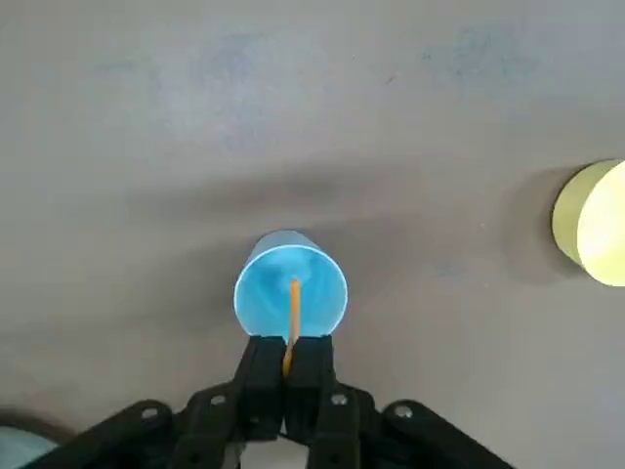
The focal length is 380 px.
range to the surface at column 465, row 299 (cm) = 36.5
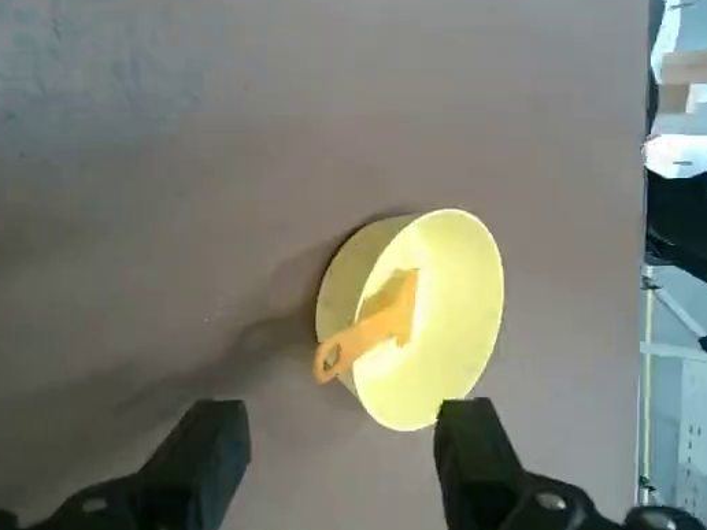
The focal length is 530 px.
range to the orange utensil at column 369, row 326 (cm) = 24.4
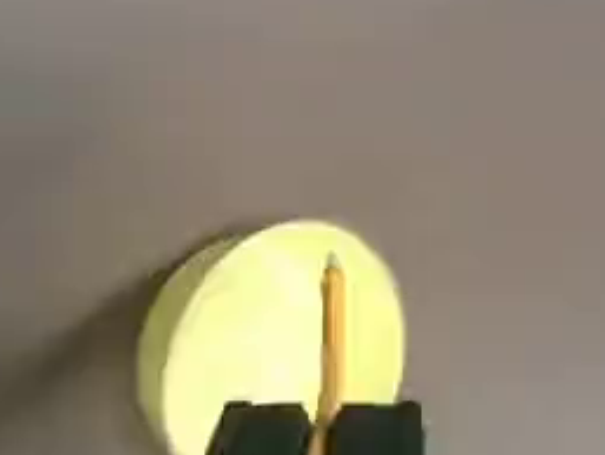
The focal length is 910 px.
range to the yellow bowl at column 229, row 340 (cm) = 40.4
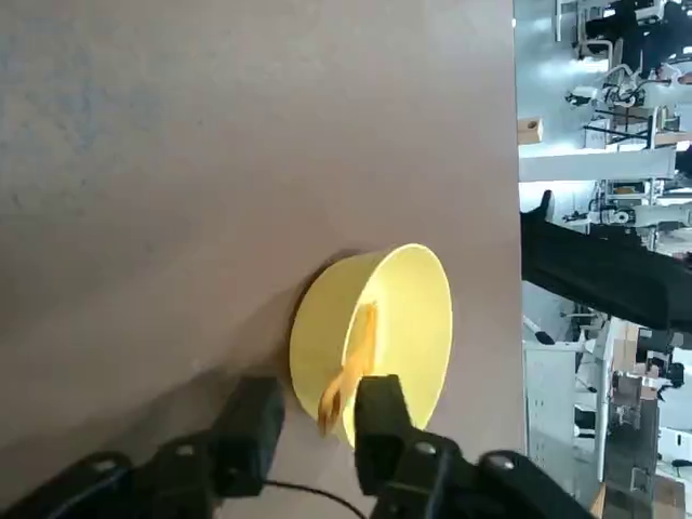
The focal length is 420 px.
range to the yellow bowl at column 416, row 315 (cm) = 27.4
